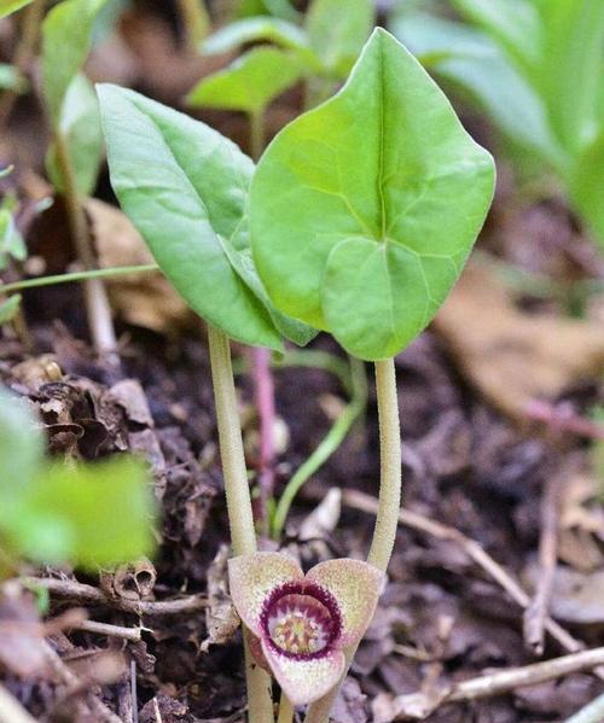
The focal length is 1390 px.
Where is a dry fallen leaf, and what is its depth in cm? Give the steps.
Pixel: (135, 287)
Opposite edges: (88, 199), (174, 334)
Apparent span = √((174 − 88)² + (334 − 199)²) = 160 px
Actual span ≈ 4.0 cm
Distance from the camera = focal length × actual span / apparent span = 1390 × 4.0 / 160 = 34.8 cm
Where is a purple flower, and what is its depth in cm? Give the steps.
Pixel: (303, 616)
Opposite edges: (256, 553), (343, 671)
Apparent span = √((343 − 256)² + (671 − 553)²) = 147 px
Actual span ≈ 2.5 cm
Distance from the camera = focal length × actual span / apparent span = 1390 × 2.5 / 147 = 23.6 cm
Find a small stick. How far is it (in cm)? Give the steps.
Pixel: (470, 553)
Opposite edges: (344, 490), (581, 645)
Apparent span = √((581 − 344)² + (645 − 490)²) = 283 px
Actual span ≈ 6.4 cm
Distance from the camera = focal length × actual span / apparent span = 1390 × 6.4 / 283 = 31.4 cm
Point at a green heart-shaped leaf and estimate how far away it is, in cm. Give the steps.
Pixel: (370, 205)
Opposite edges: (341, 343), (408, 53)
Apparent span = √((408 − 341)² + (343 − 53)²) = 298 px
Actual span ≈ 4.9 cm
Distance from the camera = focal length × actual span / apparent span = 1390 × 4.9 / 298 = 22.9 cm
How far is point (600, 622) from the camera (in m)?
0.30
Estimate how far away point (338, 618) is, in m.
0.23
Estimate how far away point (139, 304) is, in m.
0.34
